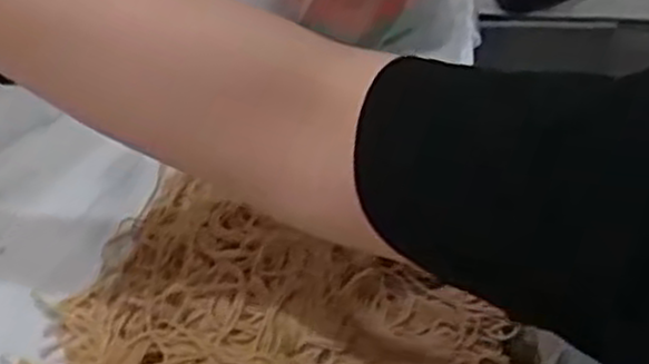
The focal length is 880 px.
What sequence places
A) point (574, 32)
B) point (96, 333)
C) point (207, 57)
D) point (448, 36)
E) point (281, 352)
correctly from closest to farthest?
point (207, 57), point (281, 352), point (96, 333), point (448, 36), point (574, 32)

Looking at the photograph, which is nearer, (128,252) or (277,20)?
(277,20)

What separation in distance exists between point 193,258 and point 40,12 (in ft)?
0.626

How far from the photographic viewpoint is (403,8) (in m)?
0.670

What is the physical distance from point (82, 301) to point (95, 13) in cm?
22.4

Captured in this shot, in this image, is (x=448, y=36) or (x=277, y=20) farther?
(x=448, y=36)

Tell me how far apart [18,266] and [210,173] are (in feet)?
0.729

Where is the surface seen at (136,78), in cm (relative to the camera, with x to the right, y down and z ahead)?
(-8.2, -4.5, 38.6)

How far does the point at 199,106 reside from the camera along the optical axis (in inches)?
15.22

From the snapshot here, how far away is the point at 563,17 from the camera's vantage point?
2.745 feet

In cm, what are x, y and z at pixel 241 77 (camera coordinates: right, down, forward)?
(-3.6, -4.5, 38.1)

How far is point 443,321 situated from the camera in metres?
0.506

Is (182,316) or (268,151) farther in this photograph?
(182,316)

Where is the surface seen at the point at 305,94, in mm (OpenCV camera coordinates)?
(-8, -39, 388)

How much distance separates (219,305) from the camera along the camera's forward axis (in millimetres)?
484

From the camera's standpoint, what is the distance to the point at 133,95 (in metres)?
0.390

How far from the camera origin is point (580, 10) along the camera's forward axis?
83.8cm

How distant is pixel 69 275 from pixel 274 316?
152mm

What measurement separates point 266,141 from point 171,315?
147mm

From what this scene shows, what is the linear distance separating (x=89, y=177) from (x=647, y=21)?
1.776 feet

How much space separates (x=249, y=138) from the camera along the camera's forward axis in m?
0.389

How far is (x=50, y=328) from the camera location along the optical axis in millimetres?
532

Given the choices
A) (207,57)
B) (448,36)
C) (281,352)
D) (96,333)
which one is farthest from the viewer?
(448,36)
